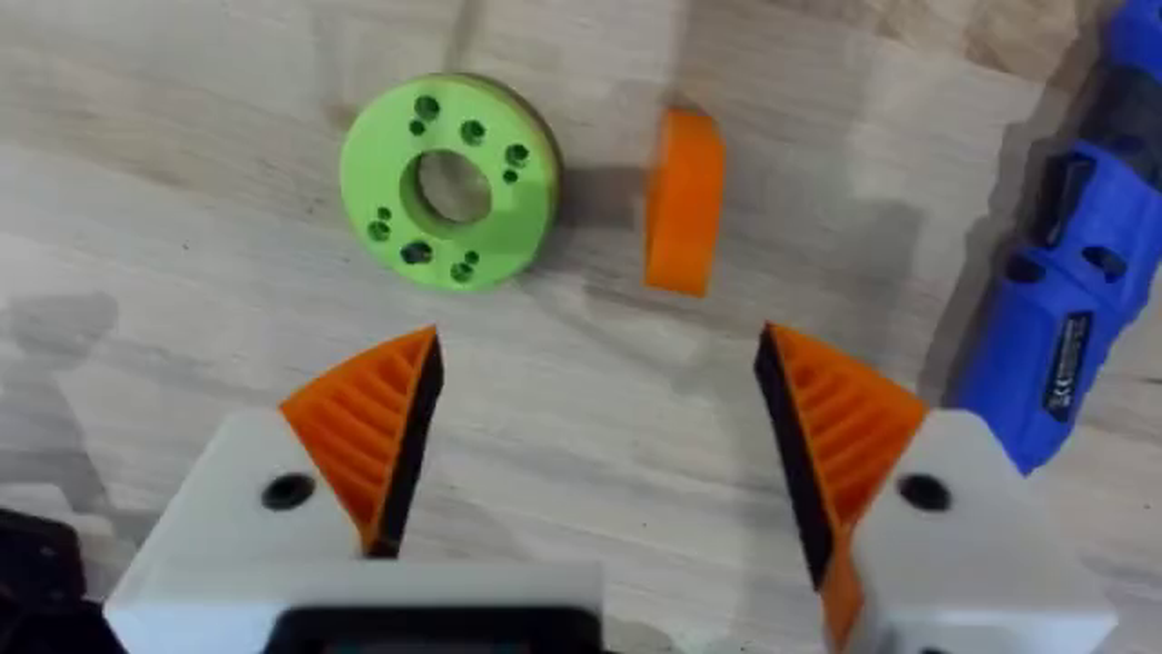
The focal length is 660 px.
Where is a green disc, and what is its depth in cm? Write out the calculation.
Pixel: (449, 111)
Edges: (342, 182), (558, 182)
Size in the image = 558 - 342 = 216 px
Real size ≈ 8.8 cm
Depth = focal length · real size / size in the image = 660 · 8.8 / 216 = 26.9 cm
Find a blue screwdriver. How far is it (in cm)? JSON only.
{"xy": [1072, 297], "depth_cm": 25.1}
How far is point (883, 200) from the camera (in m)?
0.279
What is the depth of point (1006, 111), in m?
0.259
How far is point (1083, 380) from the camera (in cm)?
26.6
